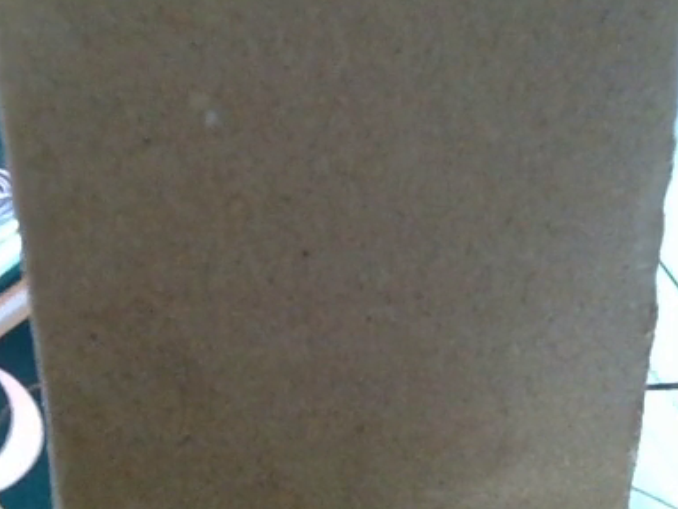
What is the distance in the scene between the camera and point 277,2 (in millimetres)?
54

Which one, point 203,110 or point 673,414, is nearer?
point 203,110

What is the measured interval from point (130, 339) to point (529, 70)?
38 mm

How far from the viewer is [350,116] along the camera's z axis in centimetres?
5.6

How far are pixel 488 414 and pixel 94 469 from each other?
1.31 inches

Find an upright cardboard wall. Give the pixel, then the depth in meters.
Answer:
[345, 304], 0.057 meters

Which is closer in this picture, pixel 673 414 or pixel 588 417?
pixel 588 417

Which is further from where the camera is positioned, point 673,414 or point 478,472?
point 673,414

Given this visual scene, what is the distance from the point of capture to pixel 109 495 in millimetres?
56

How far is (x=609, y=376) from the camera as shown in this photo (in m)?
0.062

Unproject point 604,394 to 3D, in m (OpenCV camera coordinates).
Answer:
(0.024, 0.013, 0.062)

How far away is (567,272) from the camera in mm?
60

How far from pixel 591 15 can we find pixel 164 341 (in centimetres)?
4.3

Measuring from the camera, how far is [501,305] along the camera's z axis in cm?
5.9

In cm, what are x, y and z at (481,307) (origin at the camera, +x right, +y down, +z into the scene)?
(1.2, 0.5, 5.9)

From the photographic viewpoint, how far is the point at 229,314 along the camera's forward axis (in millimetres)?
56

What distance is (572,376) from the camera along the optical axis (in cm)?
6.1
